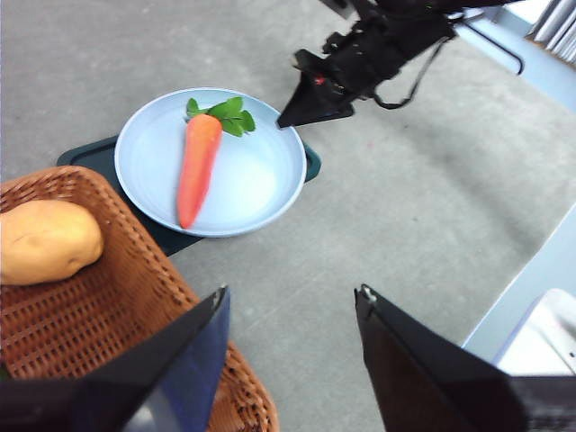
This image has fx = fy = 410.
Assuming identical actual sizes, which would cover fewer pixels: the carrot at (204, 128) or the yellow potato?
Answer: the carrot
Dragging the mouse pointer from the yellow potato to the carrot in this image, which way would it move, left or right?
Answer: right
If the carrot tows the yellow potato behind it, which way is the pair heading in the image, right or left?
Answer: right
